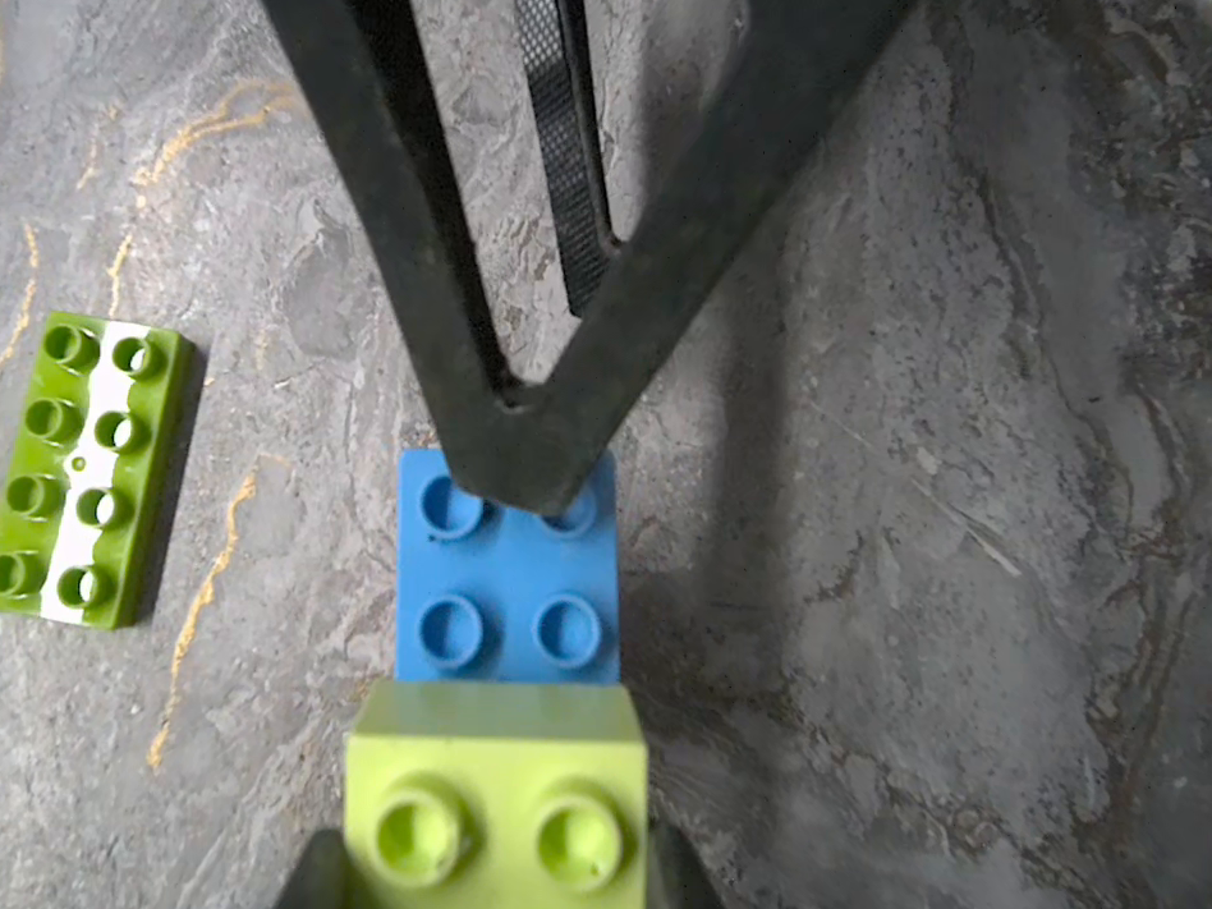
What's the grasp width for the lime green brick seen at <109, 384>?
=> 1.4 inches
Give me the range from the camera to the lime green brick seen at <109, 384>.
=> 7.7 inches
